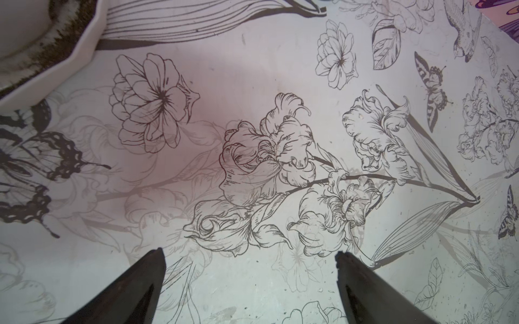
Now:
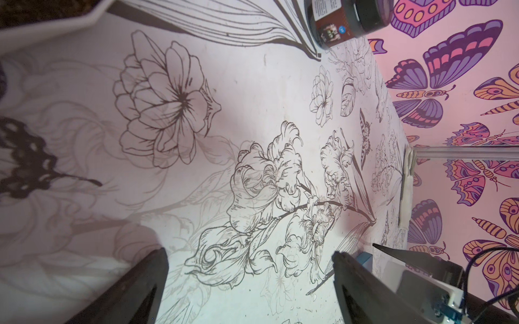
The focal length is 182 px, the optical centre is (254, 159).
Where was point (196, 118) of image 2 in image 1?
[176, 109]
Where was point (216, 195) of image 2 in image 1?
[206, 172]
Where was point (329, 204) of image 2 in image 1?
[369, 178]
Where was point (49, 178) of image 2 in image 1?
[79, 165]
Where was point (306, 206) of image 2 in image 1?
[326, 180]
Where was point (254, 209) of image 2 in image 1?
[252, 184]
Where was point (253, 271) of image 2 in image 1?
[259, 244]
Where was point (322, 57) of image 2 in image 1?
[328, 10]
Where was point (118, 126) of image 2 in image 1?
[116, 126]
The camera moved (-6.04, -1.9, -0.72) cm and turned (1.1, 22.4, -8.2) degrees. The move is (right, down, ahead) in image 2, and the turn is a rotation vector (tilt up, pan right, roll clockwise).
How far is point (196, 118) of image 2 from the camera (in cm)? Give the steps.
Same point in image 1: (176, 109)
Lens distortion: small
With the camera's turn undone = (176, 109) rotated by (-1.1, -22.4, 8.2) degrees = (81, 79)
Parallax in x = 81 − 196 = -115 px
Pixels from centre = 81 − 254 = -173 px
Depth = (focal length × move right − pixels from centre × move ahead) / parallax = (182 × (-6.04) − (-173) × (-0.72)) / (-115) = (-1099.28 − 124.56) / (-115) = -1223.84 / (-115) = 10.6 cm
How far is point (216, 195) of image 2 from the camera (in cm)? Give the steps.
Same point in image 1: (206, 172)
Lens distortion: small
With the camera's turn undone = (206, 172) rotated by (-1.1, -22.4, 8.2) degrees = (114, 164)
Parallax in x = 114 − 216 = -102 px
Pixels from centre = 114 − 254 = -140 px
Depth = (focal length × move right − pixels from centre × move ahead) / parallax = (182 × (-6.04) − (-140) × (-0.72)) / (-102) = (-1099.28 − 100.8) / (-102) = -1200.08 / (-102) = 11.8 cm
